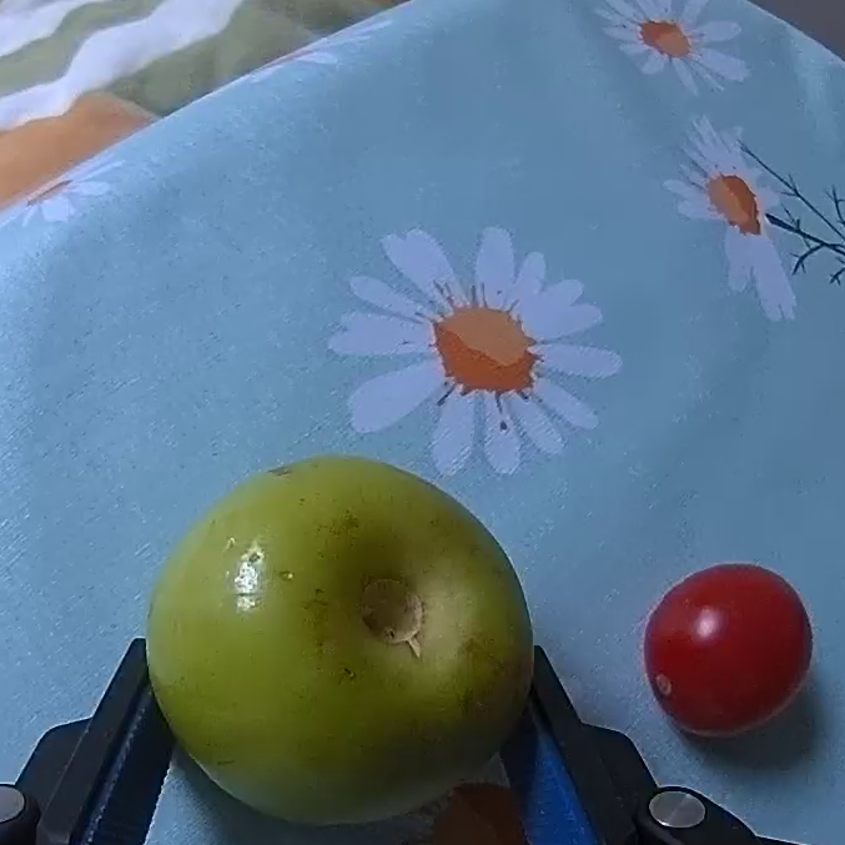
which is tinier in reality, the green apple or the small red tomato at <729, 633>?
The small red tomato
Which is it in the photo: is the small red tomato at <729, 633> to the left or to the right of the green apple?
Right
